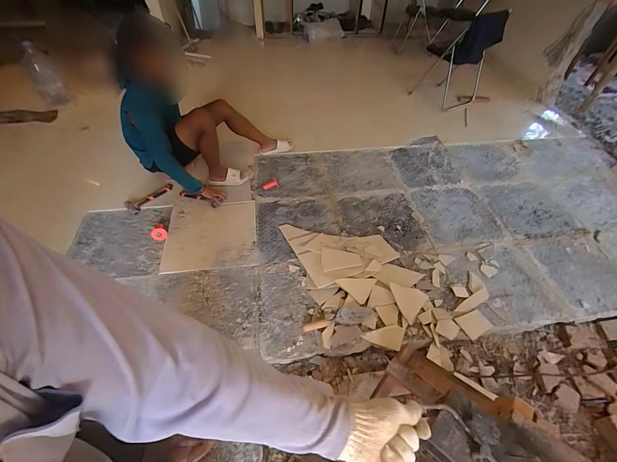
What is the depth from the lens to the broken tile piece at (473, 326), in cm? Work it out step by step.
Opposite edges: (465, 313), (481, 335)
Actual size across the line of sight: about 12.6 cm
Size in the image = sqrt((481 - 465)^2 + (335 - 313)^2) = 27 px
Focal length: about 300 px
Distance = focal length * actual size / size in the image = 300 * 12.6 / 27 = 140.0 cm
